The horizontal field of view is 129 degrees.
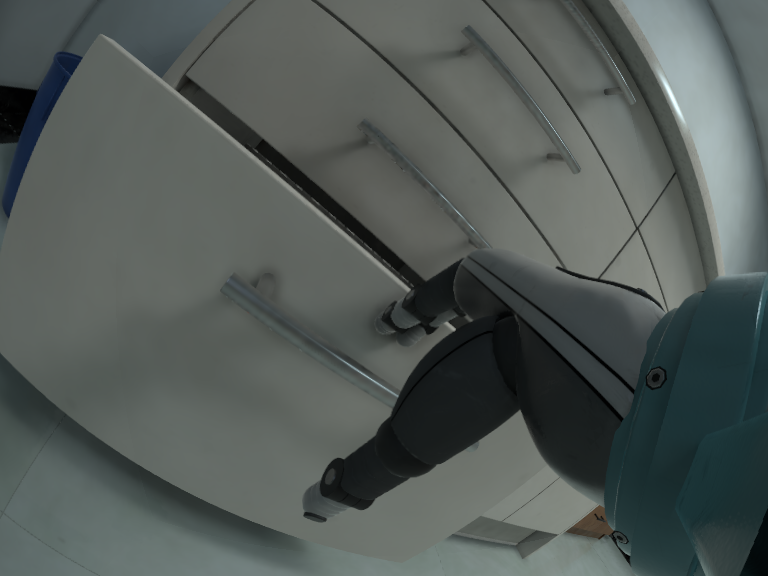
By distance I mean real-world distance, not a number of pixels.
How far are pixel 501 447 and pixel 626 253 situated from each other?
1.188 ft

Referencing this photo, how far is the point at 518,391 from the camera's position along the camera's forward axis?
7.3 centimetres

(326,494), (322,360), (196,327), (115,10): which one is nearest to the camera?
(326,494)

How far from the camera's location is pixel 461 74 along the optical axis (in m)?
0.31

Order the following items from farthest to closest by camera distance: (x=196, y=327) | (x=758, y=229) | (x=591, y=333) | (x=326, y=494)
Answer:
1. (x=758, y=229)
2. (x=196, y=327)
3. (x=326, y=494)
4. (x=591, y=333)

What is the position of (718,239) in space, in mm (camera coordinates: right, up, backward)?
(645, 93, -427)

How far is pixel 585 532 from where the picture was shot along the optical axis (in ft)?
4.54

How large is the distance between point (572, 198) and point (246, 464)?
46.8 centimetres

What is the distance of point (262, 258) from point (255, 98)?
0.20m

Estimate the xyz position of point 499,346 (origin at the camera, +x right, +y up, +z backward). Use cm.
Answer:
(2.9, -1.5, -8.1)

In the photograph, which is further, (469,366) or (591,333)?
(469,366)

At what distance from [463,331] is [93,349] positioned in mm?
261

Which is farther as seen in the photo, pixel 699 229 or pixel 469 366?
pixel 699 229

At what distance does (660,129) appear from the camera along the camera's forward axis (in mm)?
369

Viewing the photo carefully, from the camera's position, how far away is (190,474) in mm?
244

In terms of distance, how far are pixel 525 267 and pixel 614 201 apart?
43.2 centimetres

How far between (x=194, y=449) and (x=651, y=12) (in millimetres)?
1925

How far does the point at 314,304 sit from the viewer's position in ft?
0.68

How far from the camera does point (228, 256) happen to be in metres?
0.19

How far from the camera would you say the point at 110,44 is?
122 mm

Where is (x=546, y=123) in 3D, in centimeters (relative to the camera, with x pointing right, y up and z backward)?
(17.0, 17.2, -30.1)

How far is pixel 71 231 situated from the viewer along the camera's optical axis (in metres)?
0.16

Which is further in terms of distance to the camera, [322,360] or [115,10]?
[115,10]
